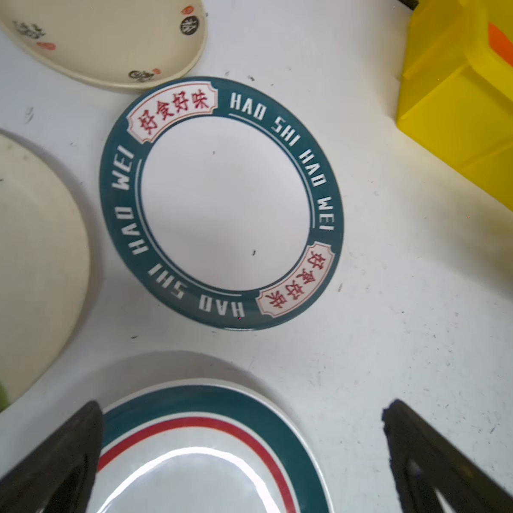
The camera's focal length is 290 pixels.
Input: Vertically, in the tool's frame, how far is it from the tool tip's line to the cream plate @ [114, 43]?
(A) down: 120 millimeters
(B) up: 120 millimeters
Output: B
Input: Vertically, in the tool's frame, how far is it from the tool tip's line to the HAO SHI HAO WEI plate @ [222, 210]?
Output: Up: 15 millimeters.
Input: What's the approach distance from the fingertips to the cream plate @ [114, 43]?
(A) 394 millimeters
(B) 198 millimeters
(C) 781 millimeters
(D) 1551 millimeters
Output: B
